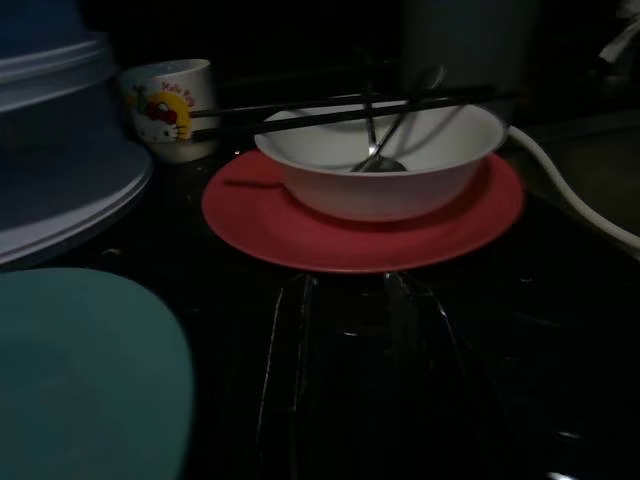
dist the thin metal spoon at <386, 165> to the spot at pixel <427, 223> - 56 mm
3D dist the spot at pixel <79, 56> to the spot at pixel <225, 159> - 147 mm
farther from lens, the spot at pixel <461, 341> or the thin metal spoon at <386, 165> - The thin metal spoon at <386, 165>
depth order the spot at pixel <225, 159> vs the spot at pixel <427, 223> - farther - The spot at pixel <225, 159>
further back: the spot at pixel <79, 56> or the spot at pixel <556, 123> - The spot at pixel <556, 123>
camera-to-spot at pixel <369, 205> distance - 236 mm
